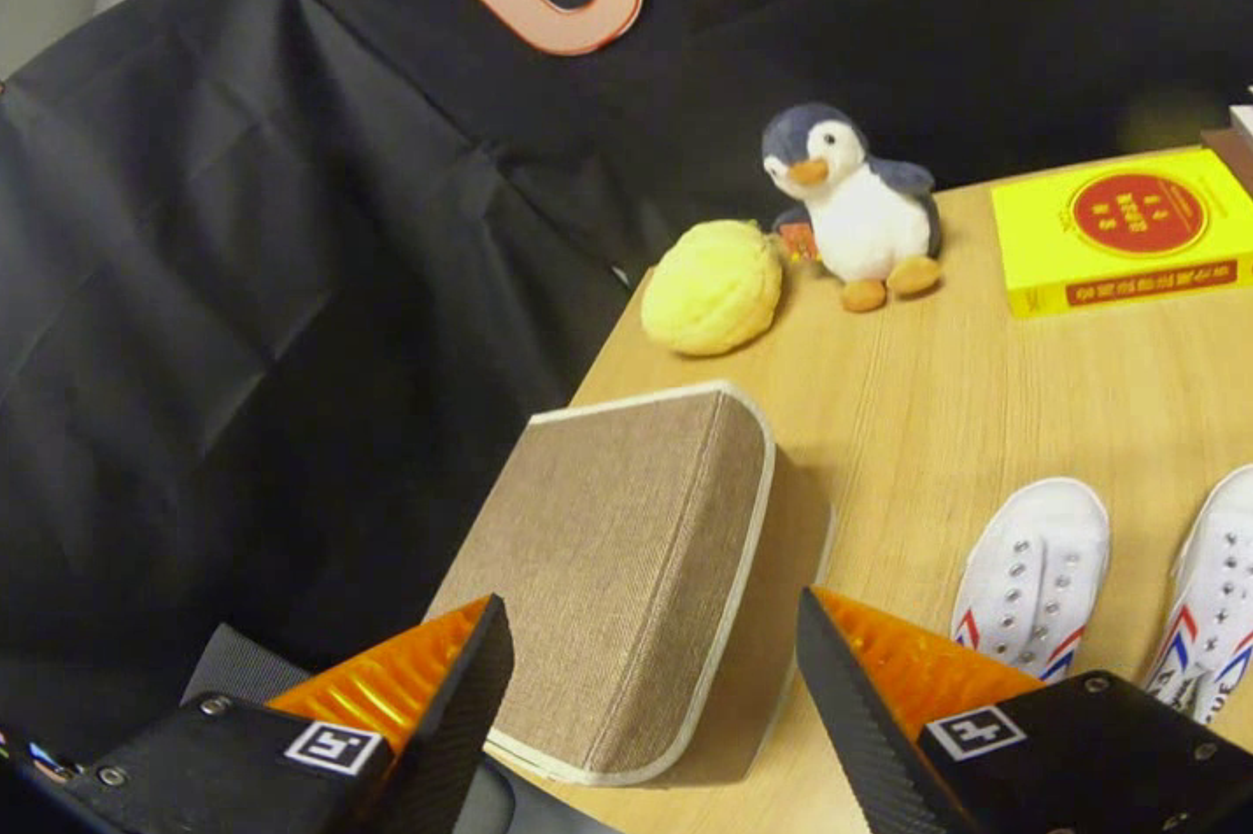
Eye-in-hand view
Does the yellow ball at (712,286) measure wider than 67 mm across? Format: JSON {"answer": true}
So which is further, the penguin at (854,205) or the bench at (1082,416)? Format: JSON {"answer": "penguin"}
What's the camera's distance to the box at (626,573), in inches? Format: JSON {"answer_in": 10.8}
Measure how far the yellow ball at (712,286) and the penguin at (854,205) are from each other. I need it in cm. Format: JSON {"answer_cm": 18.1}
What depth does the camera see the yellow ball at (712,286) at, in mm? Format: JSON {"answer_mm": 608}
